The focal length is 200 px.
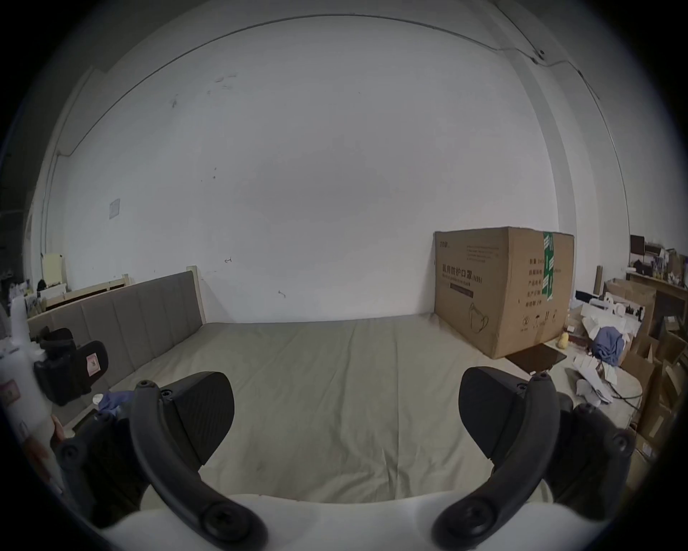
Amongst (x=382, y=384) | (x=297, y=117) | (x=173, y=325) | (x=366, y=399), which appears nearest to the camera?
(x=366, y=399)

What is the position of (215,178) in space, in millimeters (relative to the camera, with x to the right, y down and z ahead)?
(-812, -621, 1039)

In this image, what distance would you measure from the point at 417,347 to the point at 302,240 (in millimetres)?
812

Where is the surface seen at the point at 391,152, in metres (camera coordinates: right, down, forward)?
(0.284, -0.737, 1.053)

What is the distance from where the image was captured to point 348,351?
801 mm

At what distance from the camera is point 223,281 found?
1.14 meters

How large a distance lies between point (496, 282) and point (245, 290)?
1.28 meters

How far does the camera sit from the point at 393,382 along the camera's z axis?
1.898ft

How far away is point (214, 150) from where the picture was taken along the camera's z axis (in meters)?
1.00

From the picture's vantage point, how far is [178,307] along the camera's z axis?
0.89m

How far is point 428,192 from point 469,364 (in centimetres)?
95.7

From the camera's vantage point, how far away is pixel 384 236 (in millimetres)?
1134

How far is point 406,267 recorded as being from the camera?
1165 millimetres

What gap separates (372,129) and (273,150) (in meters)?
0.61

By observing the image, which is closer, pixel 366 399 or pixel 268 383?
pixel 366 399

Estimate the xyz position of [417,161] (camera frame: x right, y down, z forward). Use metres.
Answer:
(0.448, -0.697, 1.063)

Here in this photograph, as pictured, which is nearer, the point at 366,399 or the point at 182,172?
the point at 366,399

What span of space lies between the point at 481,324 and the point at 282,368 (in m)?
0.81

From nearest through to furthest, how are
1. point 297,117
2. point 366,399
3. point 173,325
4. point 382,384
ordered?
point 366,399 < point 382,384 < point 173,325 < point 297,117

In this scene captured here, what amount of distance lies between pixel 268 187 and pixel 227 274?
1.926 ft

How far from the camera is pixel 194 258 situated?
3.642 ft

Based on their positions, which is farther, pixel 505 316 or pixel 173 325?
pixel 173 325

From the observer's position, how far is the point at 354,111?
1.00 metres
